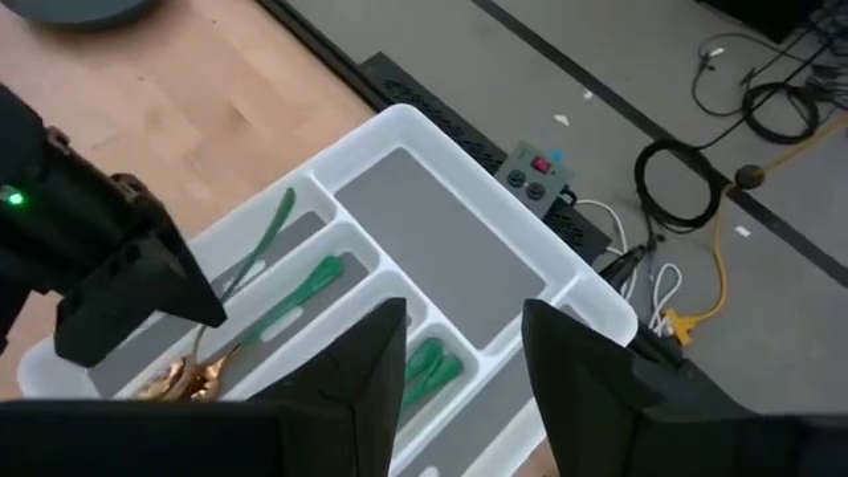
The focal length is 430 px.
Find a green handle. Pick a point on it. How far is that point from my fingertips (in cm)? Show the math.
Where the fingertips would meet: pixel (467, 313), depth ≈ 10.9 cm
Green handle: pixel (327, 270), depth ≈ 39.3 cm
Forward = object depth - fingertip depth = 39.3 - 10.9 = 28.4 cm
Right of the fingertips ≈ -10.0 cm
Down from the fingertips ≈ 0.9 cm
Straight-line distance = √(forward² + right² + down²) = √(28.4² + (-10.0)² + 0.9²) = 30.1 cm
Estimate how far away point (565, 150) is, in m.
1.53
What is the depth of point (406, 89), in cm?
84.4
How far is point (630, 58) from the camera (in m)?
1.74
